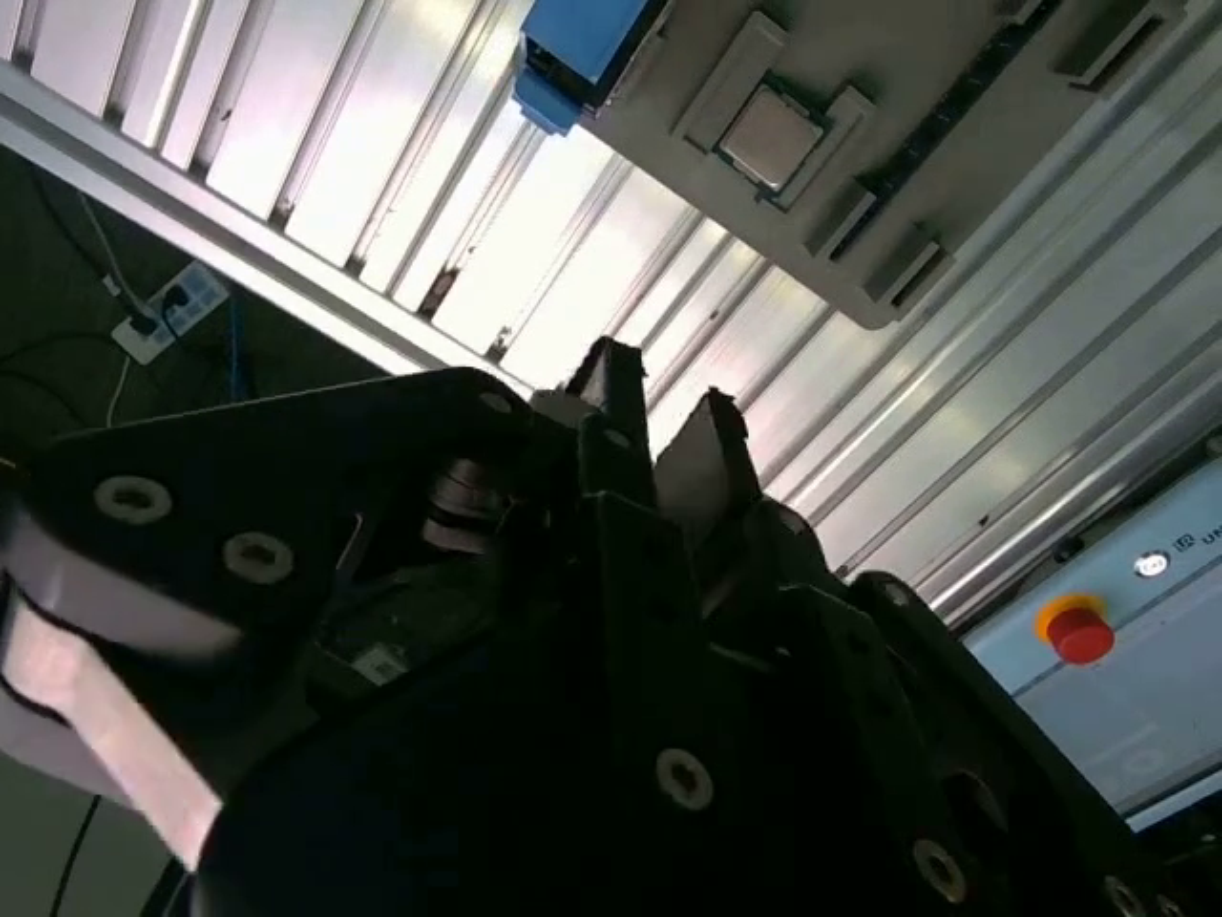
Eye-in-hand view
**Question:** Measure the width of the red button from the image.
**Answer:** 3.0 cm

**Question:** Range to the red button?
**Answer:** 39.0 cm

